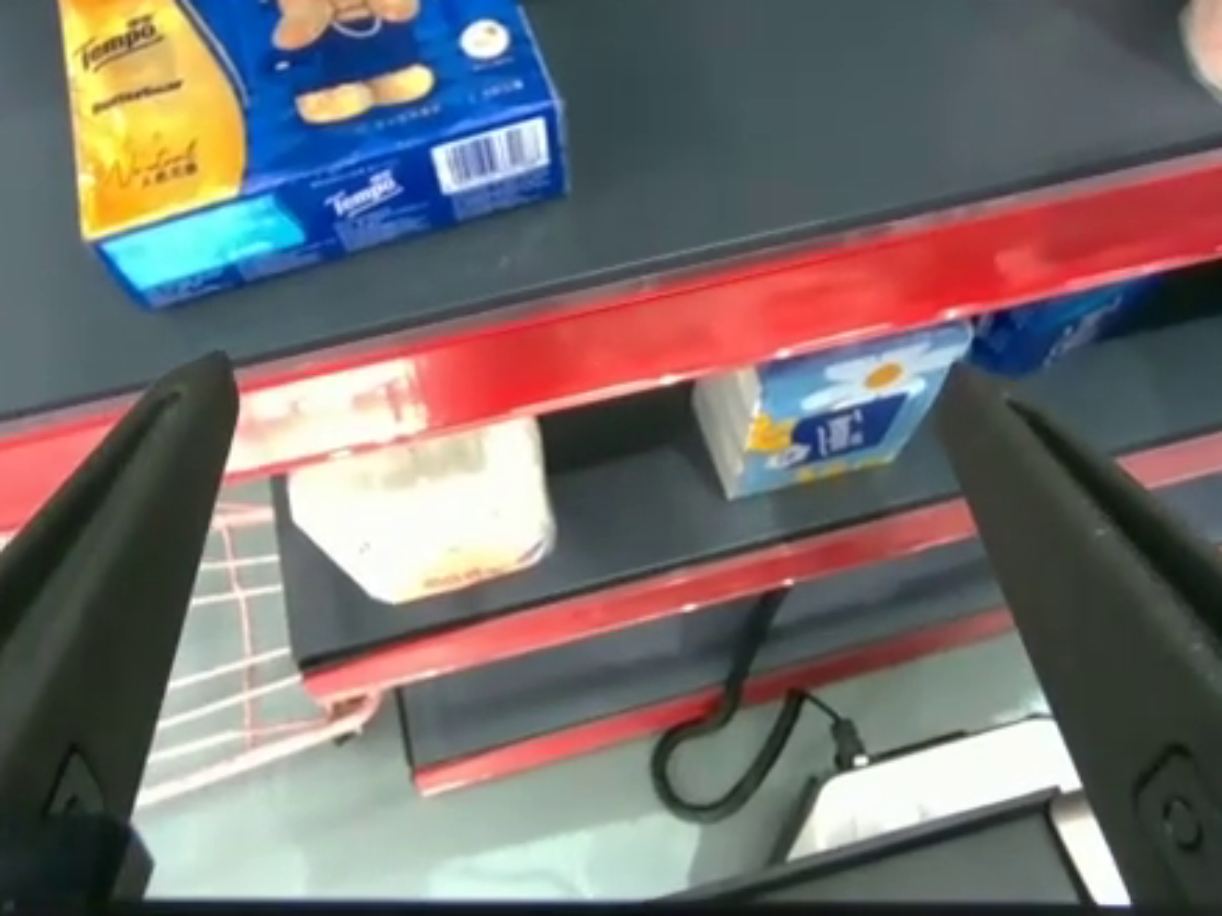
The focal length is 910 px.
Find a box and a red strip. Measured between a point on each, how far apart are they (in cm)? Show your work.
Box: at (313, 98), depth: about 29.8 cm
Red strip: at (850, 664), depth: about 108.9 cm
Difference across the image: about 61.4 cm
Depth difference = 108.9 - 29.8 = 79.1 cm
Distance = sqrt(difference across the image^2 + depth difference^2) = sqrt(61.4^2 + 79.1^2) = 100.1 cm
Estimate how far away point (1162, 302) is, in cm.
74.9
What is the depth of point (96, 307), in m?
0.33
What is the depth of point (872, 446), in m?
0.67
